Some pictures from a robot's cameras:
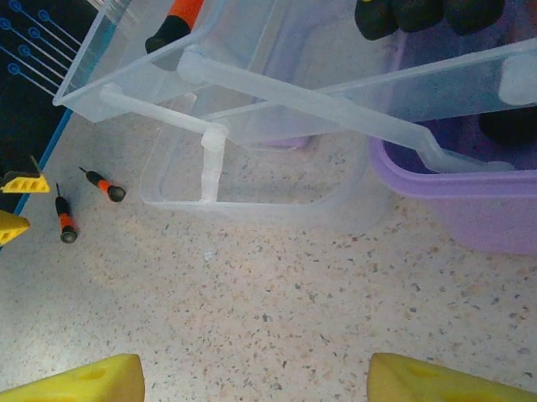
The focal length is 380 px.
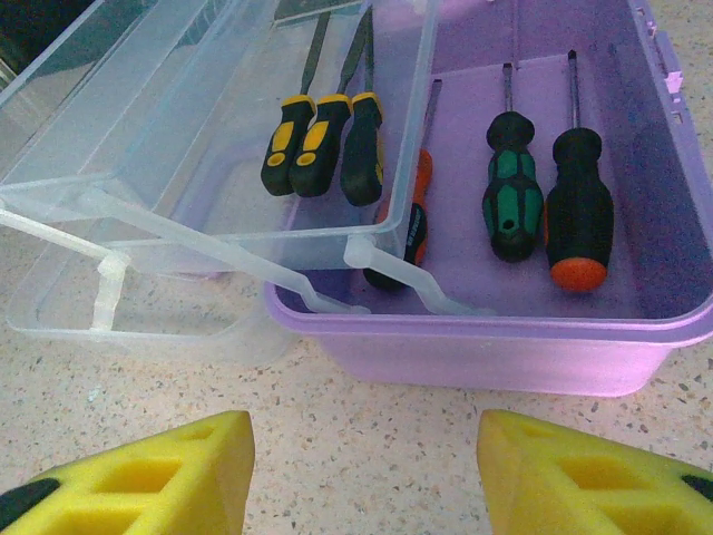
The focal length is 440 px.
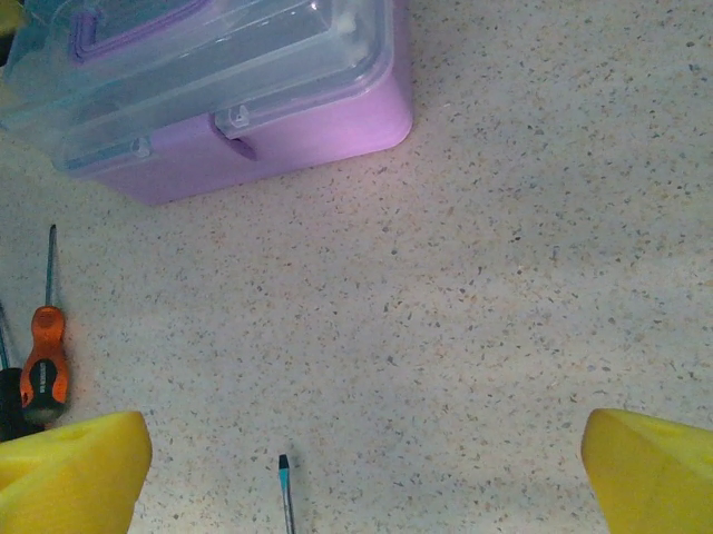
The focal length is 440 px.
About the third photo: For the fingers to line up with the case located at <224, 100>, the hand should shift 8 centimeters to the left.
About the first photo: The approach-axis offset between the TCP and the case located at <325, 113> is 5 centimeters.
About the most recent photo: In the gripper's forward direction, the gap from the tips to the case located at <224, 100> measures 21 centimeters.
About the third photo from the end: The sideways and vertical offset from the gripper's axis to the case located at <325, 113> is 2 centimeters to the right and 5 centimeters up.
